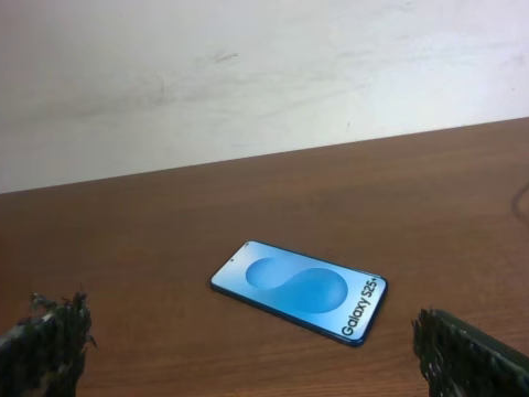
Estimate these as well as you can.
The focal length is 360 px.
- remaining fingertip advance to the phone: 17.7 centimeters.
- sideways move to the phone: Right 6.0 centimeters.
